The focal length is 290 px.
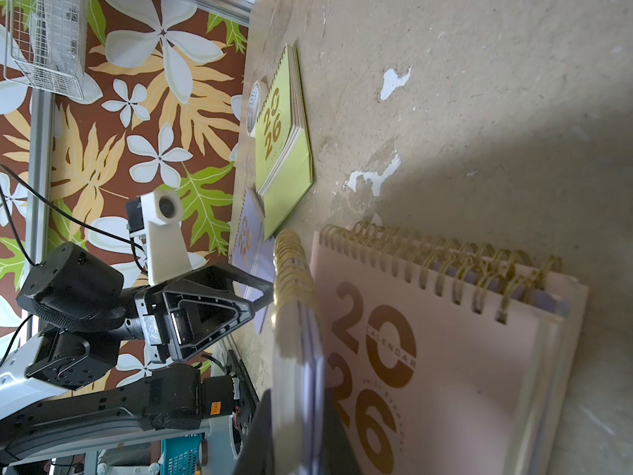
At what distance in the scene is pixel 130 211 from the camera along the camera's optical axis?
291 mm

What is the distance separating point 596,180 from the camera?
11.7 centimetres

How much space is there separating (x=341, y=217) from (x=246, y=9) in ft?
2.308

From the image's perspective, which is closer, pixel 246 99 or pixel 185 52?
pixel 246 99

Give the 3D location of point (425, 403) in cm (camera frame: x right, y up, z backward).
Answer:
(4.6, -6.6, -12.7)

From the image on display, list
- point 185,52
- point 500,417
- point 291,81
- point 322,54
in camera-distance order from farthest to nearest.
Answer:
point 185,52, point 291,81, point 322,54, point 500,417

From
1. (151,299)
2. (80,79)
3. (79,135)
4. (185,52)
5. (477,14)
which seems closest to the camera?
(477,14)

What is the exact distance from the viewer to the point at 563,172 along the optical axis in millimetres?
126

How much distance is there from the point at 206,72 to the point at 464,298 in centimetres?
80.3

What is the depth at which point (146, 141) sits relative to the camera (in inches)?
26.31

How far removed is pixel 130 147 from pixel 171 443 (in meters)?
0.748

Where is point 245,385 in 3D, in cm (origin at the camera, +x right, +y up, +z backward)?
(-12.5, -24.1, -49.4)

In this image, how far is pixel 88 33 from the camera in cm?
59.3

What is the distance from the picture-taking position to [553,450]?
0.400 ft

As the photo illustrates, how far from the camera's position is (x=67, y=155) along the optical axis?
0.597 metres

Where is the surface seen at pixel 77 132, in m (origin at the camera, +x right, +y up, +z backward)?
(-0.534, 0.218, -0.601)

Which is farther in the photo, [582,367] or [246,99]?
[246,99]

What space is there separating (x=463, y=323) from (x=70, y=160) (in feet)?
2.622

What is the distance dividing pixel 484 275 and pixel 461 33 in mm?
135

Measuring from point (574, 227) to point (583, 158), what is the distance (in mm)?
25

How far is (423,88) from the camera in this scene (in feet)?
0.642

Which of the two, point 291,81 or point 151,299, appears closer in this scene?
point 151,299

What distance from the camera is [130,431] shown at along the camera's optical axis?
0.437m
